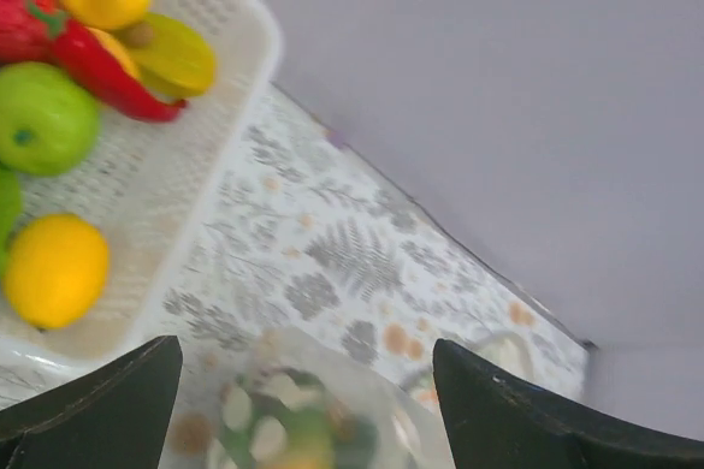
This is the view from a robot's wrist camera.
Q1. Does the right side of the frame lie nearer to the lemon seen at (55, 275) than the left side does?
A1. no

Q2. If a waterline drawn on the image rose steadily from its bottom edge, which of the red chili seen at (80, 53) or the lemon would it reach first?
A2. the lemon

Q3. Does dragging the white basket seen at (143, 186) rightward take it away from the middle of the image?
A3. no

Q4. To make the centring error on the lemon worse, should the camera be rotated right or left?
A4. right

Q5. In normalised coordinates running from -1 at the left edge to +1 at the right edge, is the green round fruit seen at (36, 119)'s horizontal coordinate negative or positive?
A5. negative

